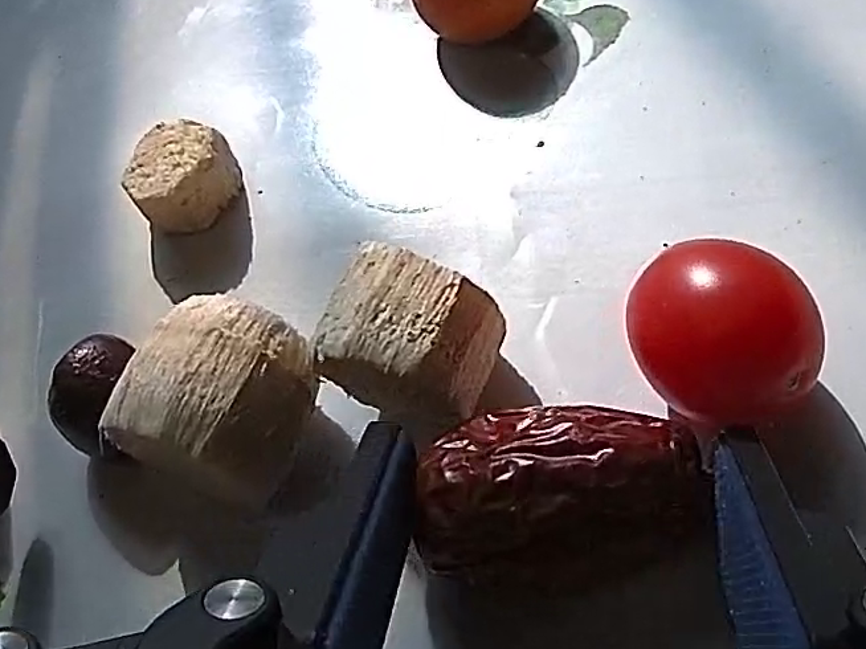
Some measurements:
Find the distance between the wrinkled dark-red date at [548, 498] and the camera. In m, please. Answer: 0.110
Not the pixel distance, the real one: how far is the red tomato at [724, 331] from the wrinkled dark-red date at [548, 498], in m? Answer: 0.034
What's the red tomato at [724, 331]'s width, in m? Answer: 0.028
